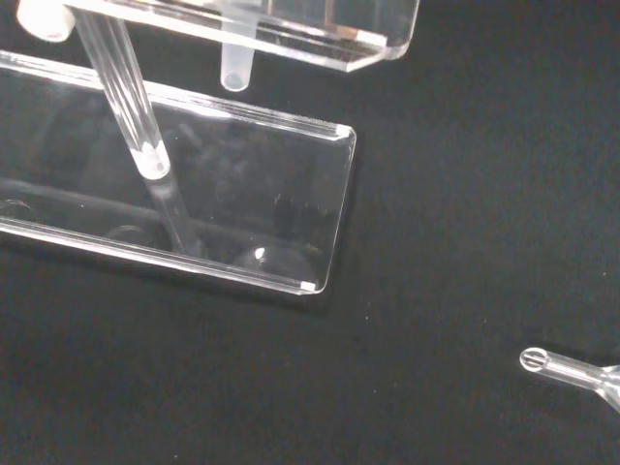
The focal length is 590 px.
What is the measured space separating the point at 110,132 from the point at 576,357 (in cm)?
26.1

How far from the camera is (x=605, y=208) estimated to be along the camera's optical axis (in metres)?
0.321

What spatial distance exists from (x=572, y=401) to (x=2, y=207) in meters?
0.290

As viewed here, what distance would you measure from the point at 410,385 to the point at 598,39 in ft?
0.799

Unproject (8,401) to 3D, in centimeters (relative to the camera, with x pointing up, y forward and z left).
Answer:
(-7.4, 26.2, 13.4)

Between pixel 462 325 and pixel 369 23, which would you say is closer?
pixel 369 23

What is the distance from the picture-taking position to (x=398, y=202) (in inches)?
12.31

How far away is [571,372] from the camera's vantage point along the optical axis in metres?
0.284

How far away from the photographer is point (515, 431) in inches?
10.84

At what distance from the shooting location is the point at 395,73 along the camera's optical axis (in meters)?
0.343

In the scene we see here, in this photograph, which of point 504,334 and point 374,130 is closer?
point 504,334

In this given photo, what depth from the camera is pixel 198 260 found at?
291mm

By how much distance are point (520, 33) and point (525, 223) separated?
4.91 inches

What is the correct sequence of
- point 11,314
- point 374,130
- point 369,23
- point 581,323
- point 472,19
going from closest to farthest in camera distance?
point 369,23 < point 11,314 < point 581,323 < point 374,130 < point 472,19

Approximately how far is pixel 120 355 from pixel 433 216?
0.169 m

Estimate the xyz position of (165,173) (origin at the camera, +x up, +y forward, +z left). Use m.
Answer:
(0.030, 0.302, 0.075)

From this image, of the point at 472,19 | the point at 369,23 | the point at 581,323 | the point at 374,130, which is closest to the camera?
the point at 369,23

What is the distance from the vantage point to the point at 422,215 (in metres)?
0.311

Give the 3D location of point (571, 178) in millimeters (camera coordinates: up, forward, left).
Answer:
(30, 326, -141)

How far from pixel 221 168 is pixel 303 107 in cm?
5.9

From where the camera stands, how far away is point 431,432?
0.892 ft

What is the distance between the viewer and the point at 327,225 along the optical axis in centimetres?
30.3

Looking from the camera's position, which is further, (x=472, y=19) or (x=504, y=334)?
(x=472, y=19)
